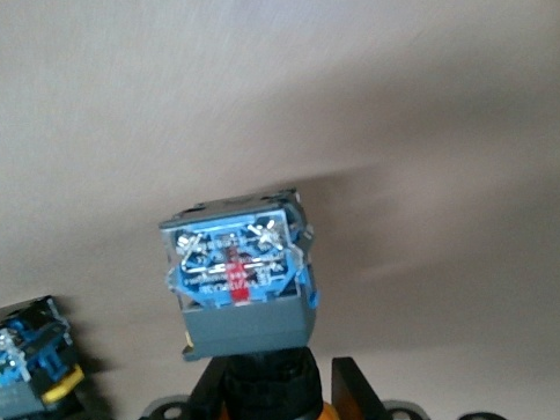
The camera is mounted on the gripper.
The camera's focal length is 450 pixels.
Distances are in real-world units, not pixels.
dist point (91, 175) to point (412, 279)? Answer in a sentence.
They're about 5.4 in apart.
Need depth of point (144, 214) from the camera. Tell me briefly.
Around 7.4 in.
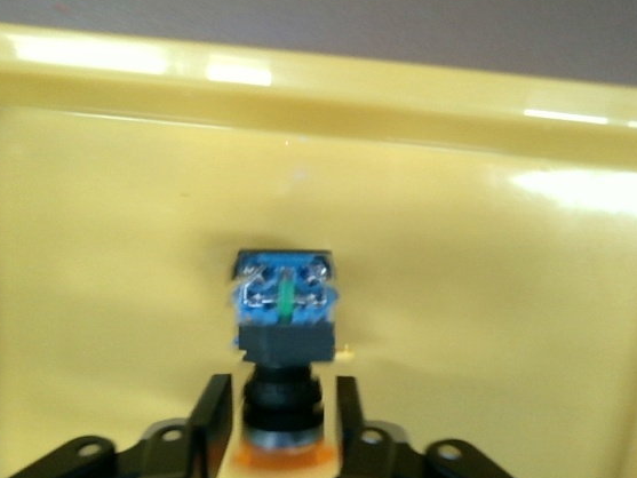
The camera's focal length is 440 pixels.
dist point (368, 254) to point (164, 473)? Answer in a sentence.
They're about 4.4 in apart.
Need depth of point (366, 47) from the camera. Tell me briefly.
Around 6.7 in.
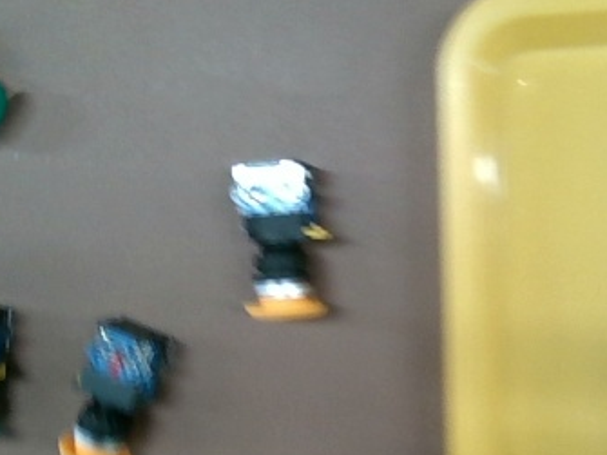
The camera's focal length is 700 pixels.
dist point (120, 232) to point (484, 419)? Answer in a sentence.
They're about 8.6 in apart.
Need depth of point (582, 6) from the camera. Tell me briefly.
Around 12.2 in.
